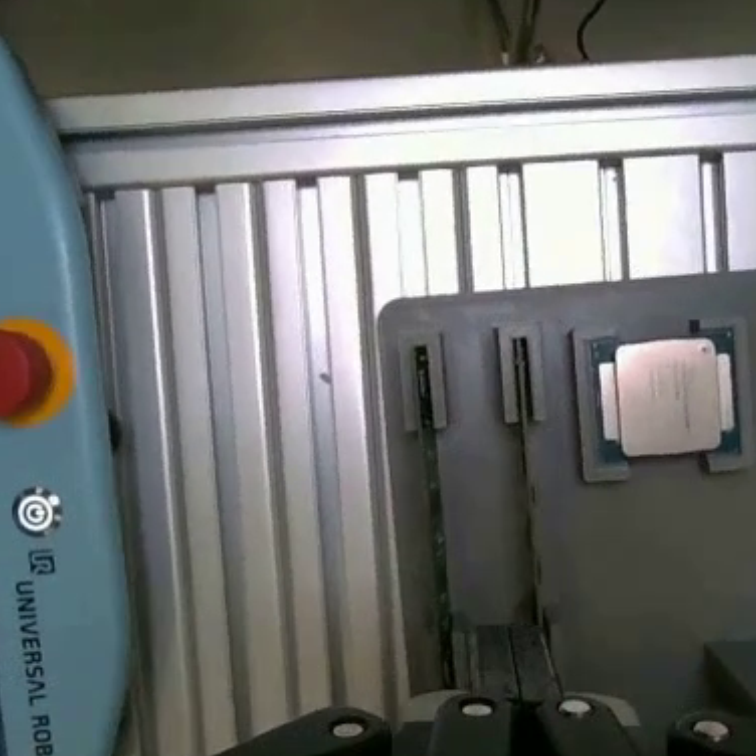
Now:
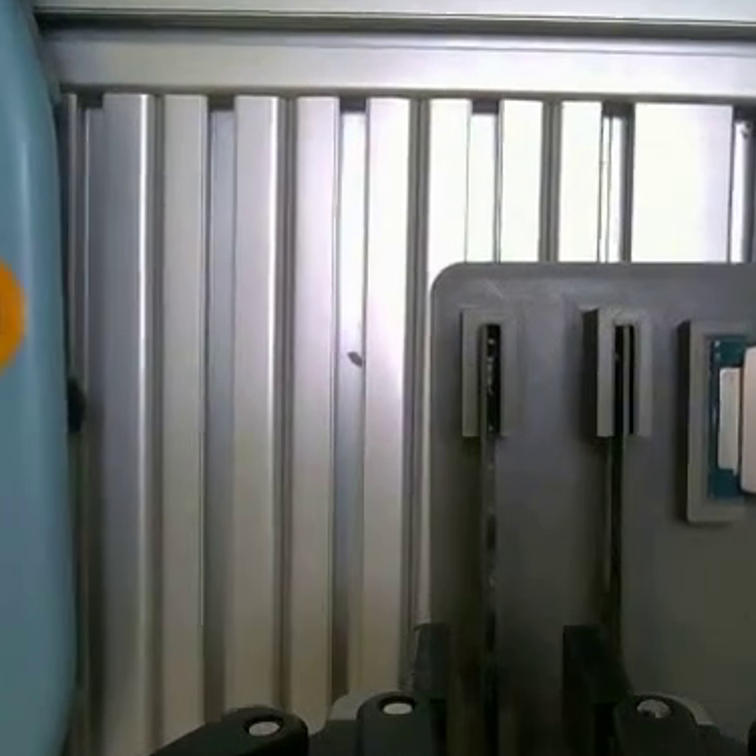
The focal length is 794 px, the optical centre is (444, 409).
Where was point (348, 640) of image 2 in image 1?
[337, 597]
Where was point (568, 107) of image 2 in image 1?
[471, 171]
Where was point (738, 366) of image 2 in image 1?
[612, 361]
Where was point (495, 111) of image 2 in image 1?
[416, 178]
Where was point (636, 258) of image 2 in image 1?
[532, 283]
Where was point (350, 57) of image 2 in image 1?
[300, 147]
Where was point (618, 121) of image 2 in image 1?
[513, 176]
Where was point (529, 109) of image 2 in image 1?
[442, 175]
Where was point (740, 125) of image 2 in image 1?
[609, 172]
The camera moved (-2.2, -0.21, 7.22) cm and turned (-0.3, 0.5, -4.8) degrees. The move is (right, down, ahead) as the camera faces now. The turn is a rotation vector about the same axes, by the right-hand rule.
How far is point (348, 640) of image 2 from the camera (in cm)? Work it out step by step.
Match in image 1: (337, 597)
Lens distortion: small
With the camera's turn undone = (337, 597) rotated by (0.3, -0.5, 4.8) degrees = (315, 583)
Parallax in y = 583 - 640 = -57 px
Pixels from centre = 583 - 409 = 174 px
Depth = (focal length × move down - pixels from centre × move ahead) / parallax = (794 × (-0.21) - 174 × 7.22) / (-57) = (-166.74 - 1256.28) / (-57) = -1423.02 / (-57) = 25.0 cm
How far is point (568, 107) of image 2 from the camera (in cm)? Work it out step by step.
Match in image 1: (471, 171)
Lens distortion: small
With the camera's turn undone = (471, 171) rotated by (0.3, -0.5, 4.8) degrees = (484, 169)
Parallax in x = 484 - 568 = -84 px
Pixels from centre = 484 - 444 = 40 px
Depth = (focal length × move right - pixels from centre × move ahead) / parallax = (794 × (-2.2) - 40 × 7.22) / (-84) = (-1746.8 - 288.8) / (-84) = -2035.6 / (-84) = 24.2 cm
